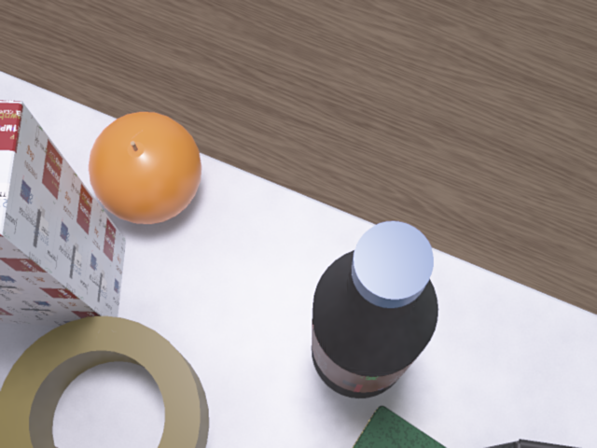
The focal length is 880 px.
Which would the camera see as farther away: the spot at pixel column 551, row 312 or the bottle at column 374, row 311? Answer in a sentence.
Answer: The spot at pixel column 551, row 312 is the farther one.
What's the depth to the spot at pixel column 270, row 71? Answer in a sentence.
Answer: That's 161.1 centimeters.
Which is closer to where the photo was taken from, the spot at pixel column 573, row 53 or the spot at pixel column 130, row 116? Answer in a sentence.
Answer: The spot at pixel column 130, row 116 is in front.
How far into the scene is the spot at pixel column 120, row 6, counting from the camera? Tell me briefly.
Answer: Looks like 165.3 centimeters.
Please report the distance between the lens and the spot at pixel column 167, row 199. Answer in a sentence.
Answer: The depth is 52.9 centimeters.
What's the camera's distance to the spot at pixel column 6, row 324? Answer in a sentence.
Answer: The spot at pixel column 6, row 324 sits about 55.8 centimeters away.
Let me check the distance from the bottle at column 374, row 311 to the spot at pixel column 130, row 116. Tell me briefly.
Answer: Roughly 24.9 centimeters in a straight line.
